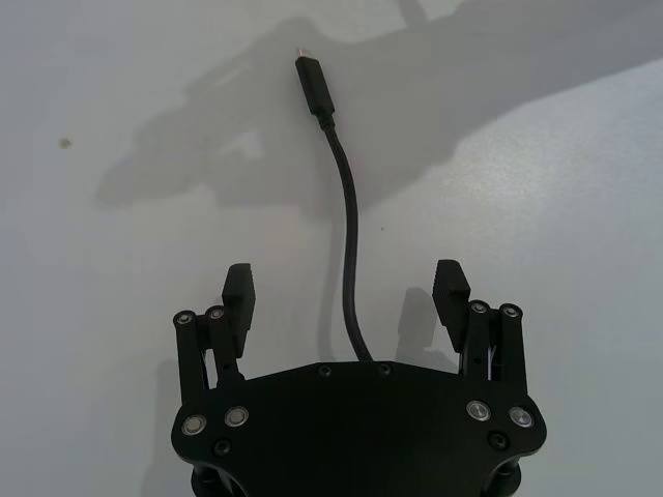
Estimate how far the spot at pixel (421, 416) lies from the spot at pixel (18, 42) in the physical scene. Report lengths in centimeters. 32.9cm
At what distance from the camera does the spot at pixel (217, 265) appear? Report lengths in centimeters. 21.6cm
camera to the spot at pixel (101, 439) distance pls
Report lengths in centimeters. 18.6cm
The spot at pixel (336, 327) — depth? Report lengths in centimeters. 21.1cm
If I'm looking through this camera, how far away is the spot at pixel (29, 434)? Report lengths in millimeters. 186mm
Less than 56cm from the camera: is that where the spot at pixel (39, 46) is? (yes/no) Yes
